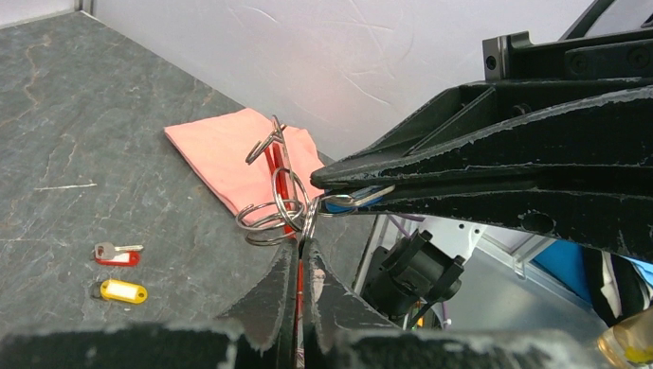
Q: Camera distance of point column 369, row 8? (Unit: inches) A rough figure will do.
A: 27 in
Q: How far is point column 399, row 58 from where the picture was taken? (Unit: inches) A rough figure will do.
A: 28 in
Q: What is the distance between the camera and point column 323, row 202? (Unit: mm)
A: 157 mm
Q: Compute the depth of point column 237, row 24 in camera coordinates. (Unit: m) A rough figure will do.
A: 0.76 m
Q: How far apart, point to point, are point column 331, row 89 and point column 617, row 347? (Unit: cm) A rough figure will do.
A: 68 cm
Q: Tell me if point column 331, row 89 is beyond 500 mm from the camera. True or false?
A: true
